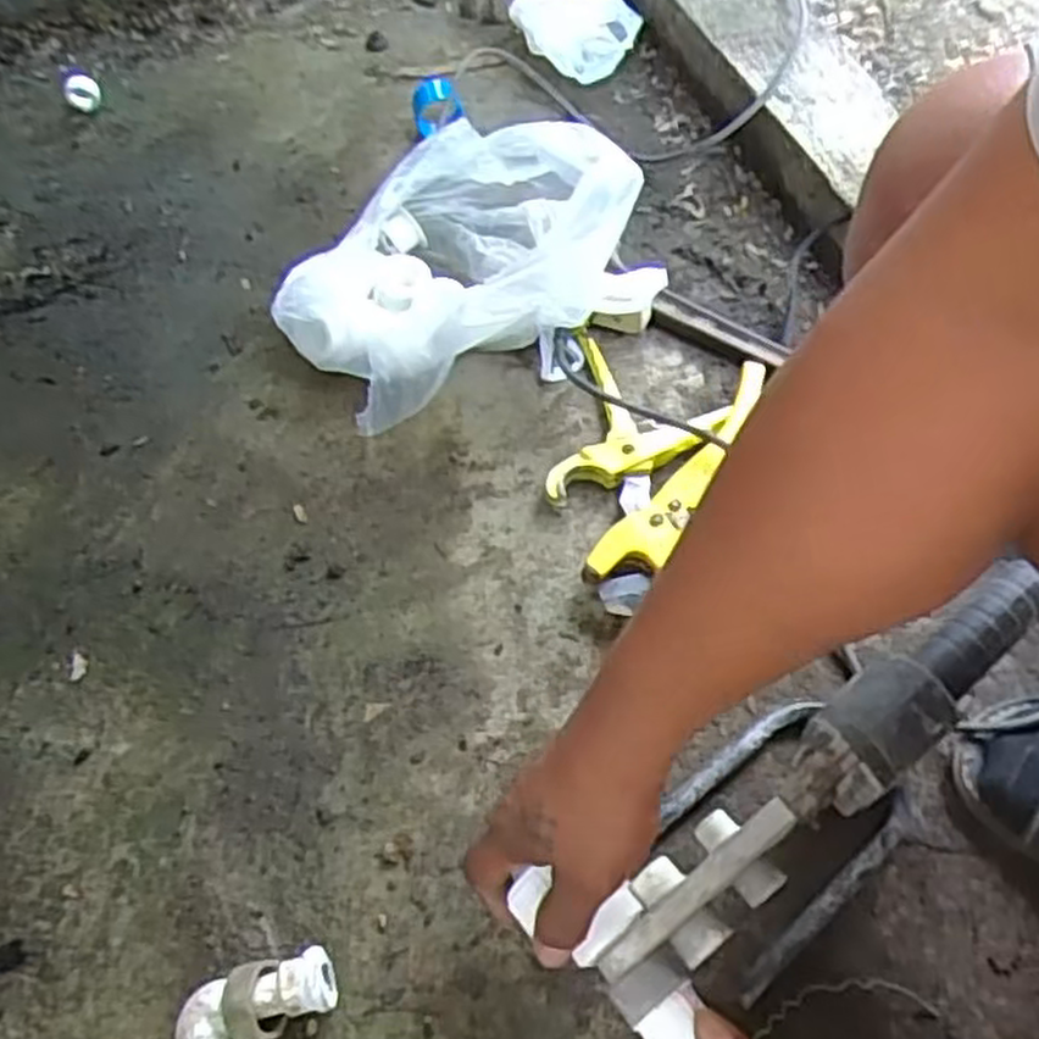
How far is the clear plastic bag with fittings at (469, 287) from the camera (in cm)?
74.7
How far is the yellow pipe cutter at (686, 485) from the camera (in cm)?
70.0
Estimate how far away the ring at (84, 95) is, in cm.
95.9
